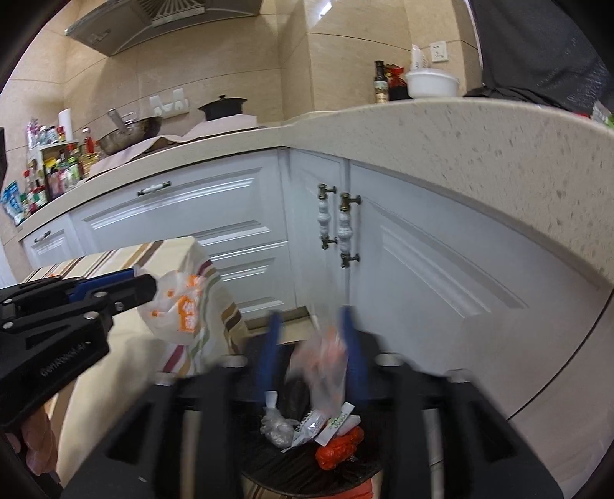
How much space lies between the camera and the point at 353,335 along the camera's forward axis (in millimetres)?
96

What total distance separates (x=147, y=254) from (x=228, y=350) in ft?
0.748

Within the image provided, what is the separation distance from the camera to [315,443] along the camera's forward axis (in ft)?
0.994

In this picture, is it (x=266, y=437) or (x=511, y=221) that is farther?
(x=266, y=437)

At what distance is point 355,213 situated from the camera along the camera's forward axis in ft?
1.080

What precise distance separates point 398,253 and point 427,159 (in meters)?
0.133

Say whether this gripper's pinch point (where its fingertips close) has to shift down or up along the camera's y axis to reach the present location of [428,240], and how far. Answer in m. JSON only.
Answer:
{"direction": "up", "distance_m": 0.053}

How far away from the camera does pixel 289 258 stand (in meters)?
0.844

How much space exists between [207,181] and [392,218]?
22.72 inches

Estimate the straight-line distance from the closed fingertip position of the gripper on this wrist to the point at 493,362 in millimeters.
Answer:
155

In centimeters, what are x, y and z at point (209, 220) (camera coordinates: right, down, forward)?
(-31.5, -11.7, 68.1)

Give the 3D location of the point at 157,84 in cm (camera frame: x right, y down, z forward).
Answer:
(-78.1, -89.1, 76.1)

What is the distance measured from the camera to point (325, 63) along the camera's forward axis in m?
0.591

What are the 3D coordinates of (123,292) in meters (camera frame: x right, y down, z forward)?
(-0.110, 0.020, 0.105)

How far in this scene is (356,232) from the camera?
1.128 ft

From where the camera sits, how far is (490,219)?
0.124 meters

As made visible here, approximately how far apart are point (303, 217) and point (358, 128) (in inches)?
17.53

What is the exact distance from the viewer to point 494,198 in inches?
3.75

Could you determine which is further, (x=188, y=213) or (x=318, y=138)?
(x=188, y=213)

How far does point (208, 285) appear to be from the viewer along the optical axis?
0.412 metres

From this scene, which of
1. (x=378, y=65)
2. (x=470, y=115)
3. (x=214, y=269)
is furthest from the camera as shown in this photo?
(x=378, y=65)

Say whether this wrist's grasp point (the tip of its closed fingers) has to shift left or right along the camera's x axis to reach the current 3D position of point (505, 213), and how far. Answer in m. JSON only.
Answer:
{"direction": "right", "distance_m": 0.102}

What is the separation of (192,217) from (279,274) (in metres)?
0.373

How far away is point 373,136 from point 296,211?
0.538 meters

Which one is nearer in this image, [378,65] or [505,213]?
[505,213]

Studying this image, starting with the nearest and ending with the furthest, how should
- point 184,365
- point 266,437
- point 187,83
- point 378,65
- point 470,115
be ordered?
point 470,115
point 184,365
point 266,437
point 378,65
point 187,83

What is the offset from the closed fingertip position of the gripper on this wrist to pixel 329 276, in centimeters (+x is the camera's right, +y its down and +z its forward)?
(4.2, 0.5, 39.7)
